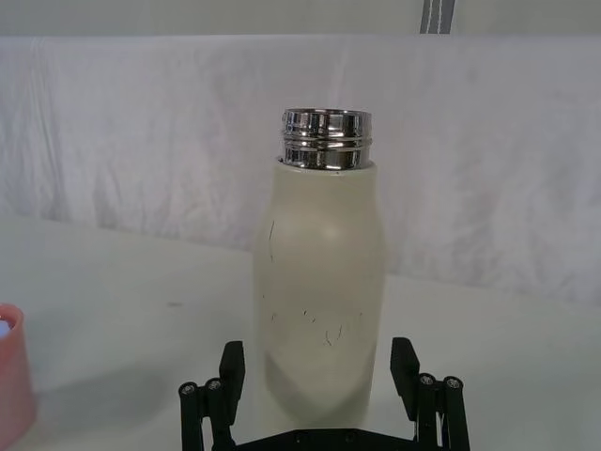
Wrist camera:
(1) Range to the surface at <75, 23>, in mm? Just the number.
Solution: 848
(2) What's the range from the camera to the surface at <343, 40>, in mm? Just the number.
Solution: 492
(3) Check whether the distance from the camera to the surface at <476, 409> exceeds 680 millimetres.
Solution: no
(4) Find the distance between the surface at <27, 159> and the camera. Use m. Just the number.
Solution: 0.702
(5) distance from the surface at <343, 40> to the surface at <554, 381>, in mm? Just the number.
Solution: 455
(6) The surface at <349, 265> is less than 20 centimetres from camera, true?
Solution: yes
